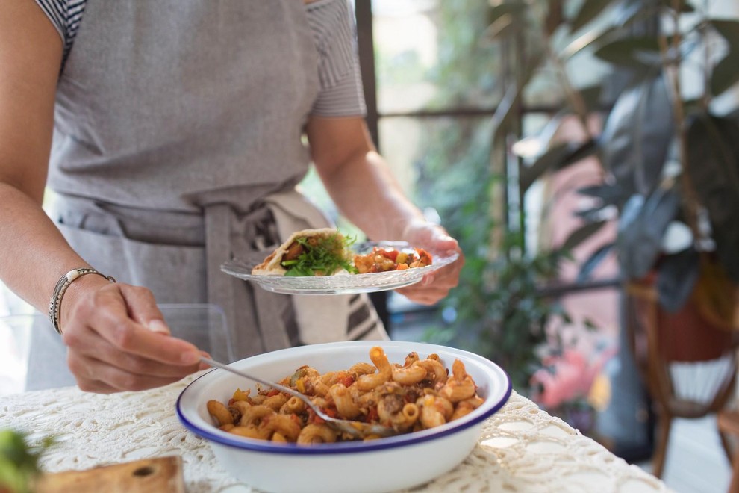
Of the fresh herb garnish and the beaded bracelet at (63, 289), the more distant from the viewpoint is the fresh herb garnish.
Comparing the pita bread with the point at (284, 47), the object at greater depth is the point at (284, 47).
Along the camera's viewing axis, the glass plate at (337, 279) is 86.9 cm out.
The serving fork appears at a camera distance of 73.0 cm.
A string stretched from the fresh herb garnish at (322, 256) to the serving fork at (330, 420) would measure 28.9 cm.
